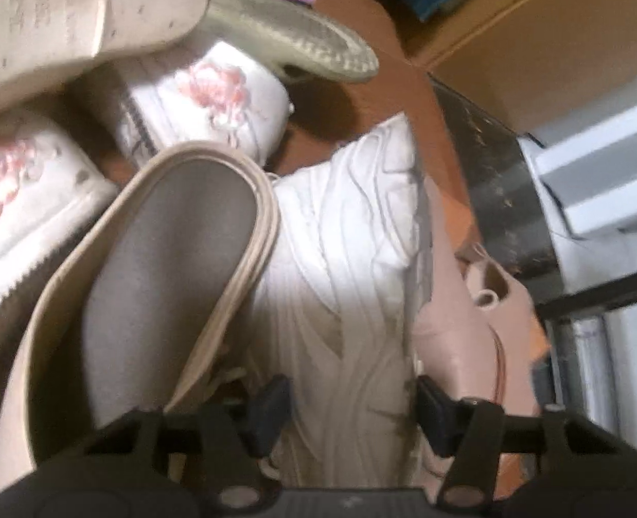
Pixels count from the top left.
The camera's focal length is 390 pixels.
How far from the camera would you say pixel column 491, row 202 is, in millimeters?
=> Around 467 mm.
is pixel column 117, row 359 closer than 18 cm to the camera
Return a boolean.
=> true
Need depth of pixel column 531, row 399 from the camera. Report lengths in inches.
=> Depth: 9.1 in.
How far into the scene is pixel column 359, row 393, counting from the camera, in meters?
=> Estimated at 0.124 m.
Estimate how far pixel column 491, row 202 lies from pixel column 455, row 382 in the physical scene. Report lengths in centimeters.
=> It's about 34.5 cm.
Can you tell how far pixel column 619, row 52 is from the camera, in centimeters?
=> Estimated at 38.9 cm.
